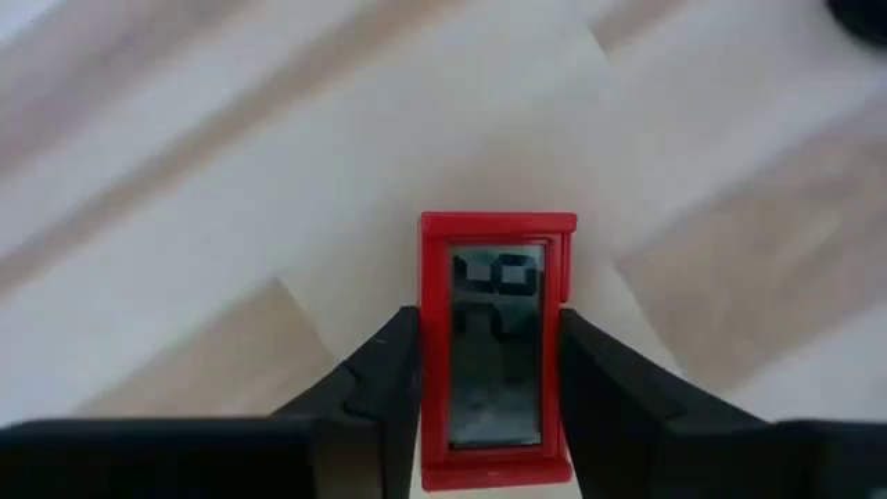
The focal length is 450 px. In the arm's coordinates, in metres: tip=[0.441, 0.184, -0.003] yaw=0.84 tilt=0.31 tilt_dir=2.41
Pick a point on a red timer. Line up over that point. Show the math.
Red timer: pixel (494, 268)
Going straight down, the gripper lands at: (487, 330)
Error right in the image ≈ 0.001 m
Error up in the image ≈ 0.016 m
Image right, in the arm's axes = (cos(yaw), sin(yaw)) = (cos(0.84), sin(0.84)) = (0.667, 0.745)
Image up, in the arm's axes = (-sin(yaw), cos(yaw)) = (-0.745, 0.667)
Move = error right × image right + error up × image up = 0.001 × (0.667, 0.745) + 0.016 × (-0.745, 0.667) = (-0.011, 0.011) m
Goal = tip + move = (0.441, 0.184) + (-0.011, 0.011) = (0.430, 0.195) m
Distance to move = √((-0.011)² + 0.011²) = 0.016 m
Lined up before the move (within 0.02 m)? 0.016 < 0.02, so yes
